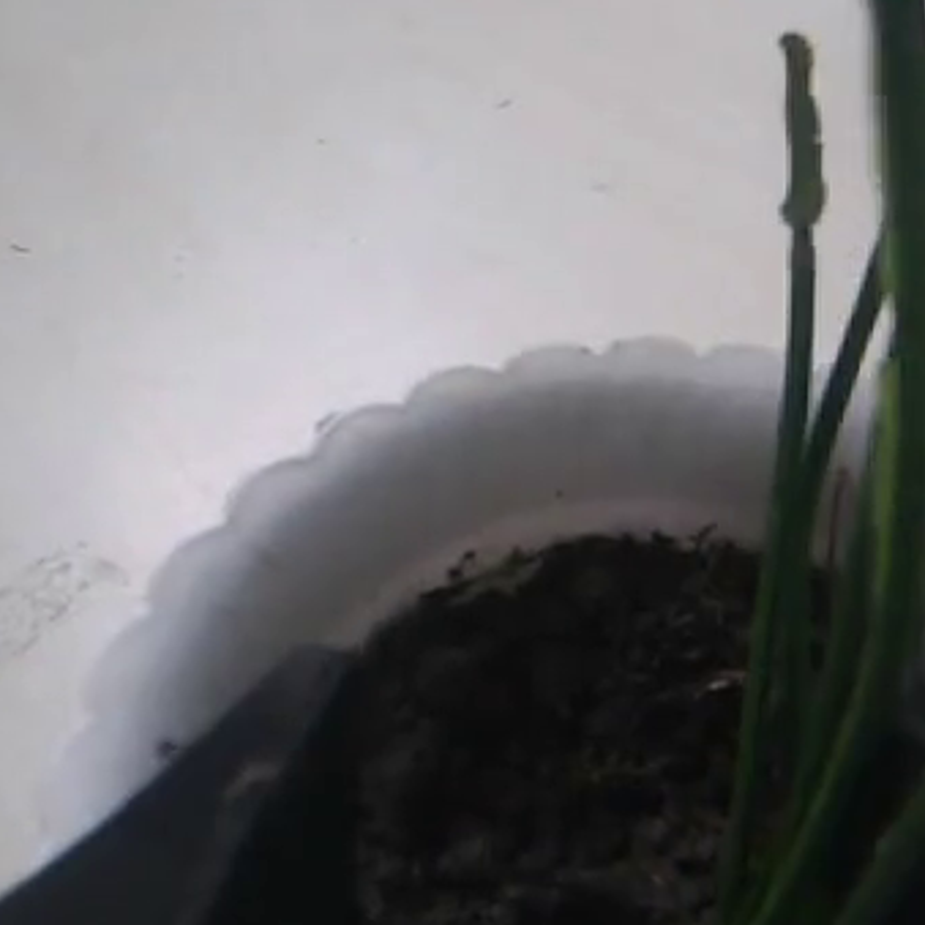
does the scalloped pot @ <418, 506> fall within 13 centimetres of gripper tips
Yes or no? Yes
